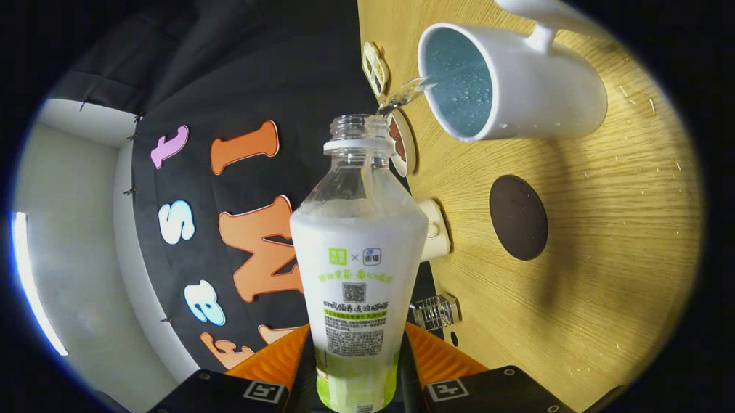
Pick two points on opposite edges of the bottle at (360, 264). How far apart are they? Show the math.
Real span ≈ 5.0 cm
Edge pixels: (295, 251), (415, 275)
Span in pixels = sqrt((415 - 295)^2 + (275 - 251)^2) = 122 px
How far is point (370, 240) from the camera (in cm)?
8.0
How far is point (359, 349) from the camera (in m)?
0.096
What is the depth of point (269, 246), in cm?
72.1
